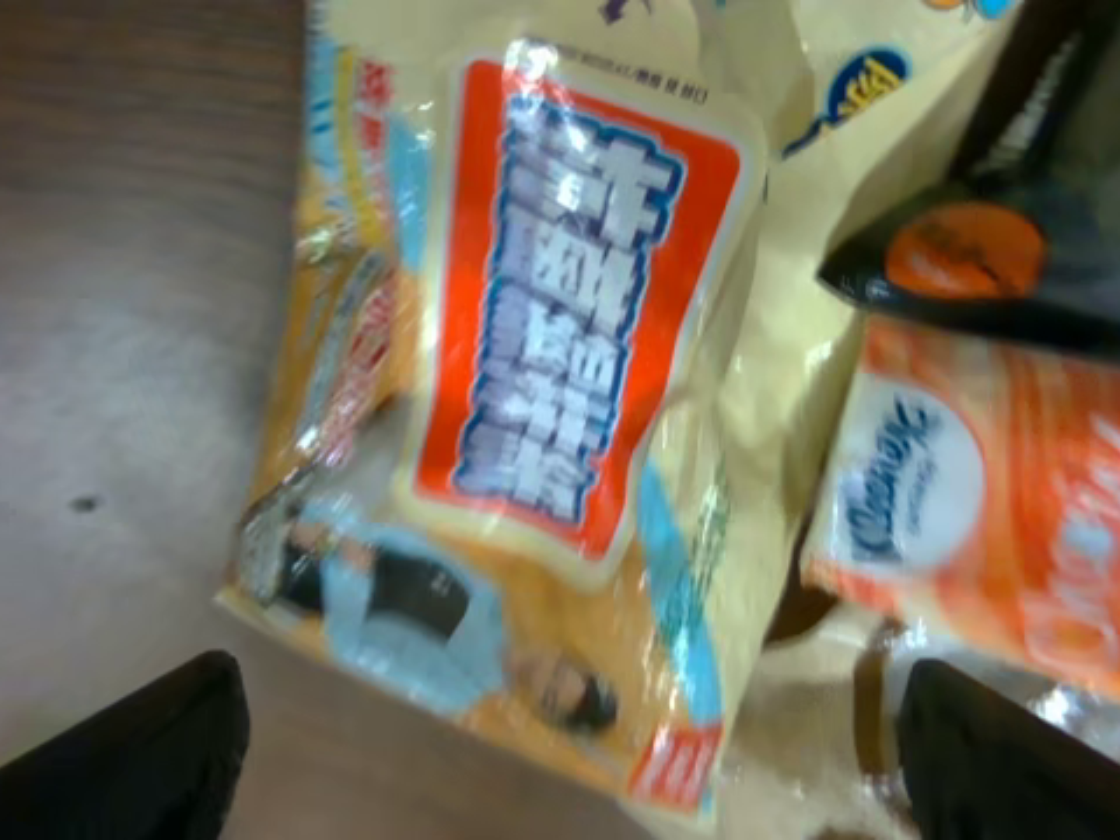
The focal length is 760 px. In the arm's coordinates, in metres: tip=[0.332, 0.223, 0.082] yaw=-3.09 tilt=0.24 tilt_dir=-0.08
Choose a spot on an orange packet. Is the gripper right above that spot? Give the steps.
Orange packet: pixel (1044, 537)
Going straight down, the gripper lands at: (634, 506)
Error right in the picture ≈ 0.064 m
Error up in the picture ≈ 0.007 m (measured parallel to the ground, though from here the point appears below the landing spot)
Picture right, in the arm's axes = (cos(yaw), sin(yaw)) = (cos(-3.09), sin(-3.09)) = (-0.999, -0.052)
Picture up, in the arm's axes = (-sin(yaw), cos(yaw)) = (0.052, -0.999)
Move = error right * picture right + error up * picture up = 0.064 * (-0.999, -0.052) + 0.007 * (0.052, -0.999) = (-0.064, -0.010) m
Goal = tip + move = (0.332, 0.223) + (-0.064, -0.010) = (0.268, 0.213) m
Length of the move = sqrt((-0.064)^2 + (-0.010)^2) = 0.065 m
Lined up (within 0.02 m)? 0.065 >= 0.02, so no
